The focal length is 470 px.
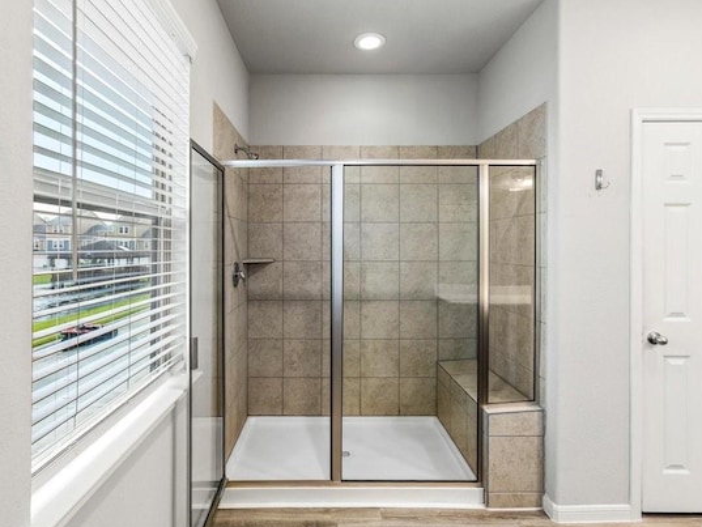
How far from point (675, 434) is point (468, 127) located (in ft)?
7.79

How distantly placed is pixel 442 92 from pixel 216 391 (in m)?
2.74

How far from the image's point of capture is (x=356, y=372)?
8.71 ft

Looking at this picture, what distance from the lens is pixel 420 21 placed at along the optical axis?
2743 millimetres

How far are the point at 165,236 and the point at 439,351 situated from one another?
1640 millimetres

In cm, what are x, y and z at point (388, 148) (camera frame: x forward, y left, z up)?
(364, -29, 89)

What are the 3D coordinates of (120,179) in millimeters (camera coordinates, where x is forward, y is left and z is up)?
(1353, 685, 249)

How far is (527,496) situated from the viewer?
2.51 m

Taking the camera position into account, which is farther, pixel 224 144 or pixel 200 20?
pixel 224 144

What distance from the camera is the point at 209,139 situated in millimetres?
2288

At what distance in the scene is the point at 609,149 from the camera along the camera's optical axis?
2395mm

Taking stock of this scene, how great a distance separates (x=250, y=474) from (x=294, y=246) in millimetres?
1386

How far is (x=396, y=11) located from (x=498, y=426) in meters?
2.31

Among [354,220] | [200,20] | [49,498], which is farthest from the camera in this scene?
[354,220]

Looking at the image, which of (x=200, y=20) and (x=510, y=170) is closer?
(x=200, y=20)

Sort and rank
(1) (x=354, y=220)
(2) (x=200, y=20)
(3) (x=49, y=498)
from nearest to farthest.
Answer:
(3) (x=49, y=498) → (2) (x=200, y=20) → (1) (x=354, y=220)

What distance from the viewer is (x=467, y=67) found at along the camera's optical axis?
138 inches

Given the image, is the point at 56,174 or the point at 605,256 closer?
the point at 56,174

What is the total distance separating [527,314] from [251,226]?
5.75ft

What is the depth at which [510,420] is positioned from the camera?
8.25 ft

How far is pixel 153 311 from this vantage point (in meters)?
1.61

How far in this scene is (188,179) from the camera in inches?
71.0

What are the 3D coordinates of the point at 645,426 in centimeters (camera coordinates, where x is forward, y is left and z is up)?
(245, -146, -82)
